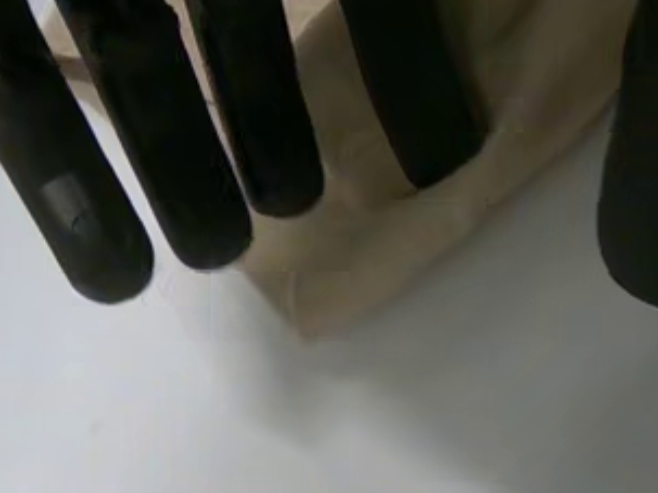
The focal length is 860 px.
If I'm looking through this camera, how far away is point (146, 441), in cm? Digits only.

20.7

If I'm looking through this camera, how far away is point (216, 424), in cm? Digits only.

19.0

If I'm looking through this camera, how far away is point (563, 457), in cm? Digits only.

12.6

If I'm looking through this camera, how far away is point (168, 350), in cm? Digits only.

21.7

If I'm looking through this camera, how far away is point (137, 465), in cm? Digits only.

20.6

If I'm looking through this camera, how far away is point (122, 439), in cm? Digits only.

21.5

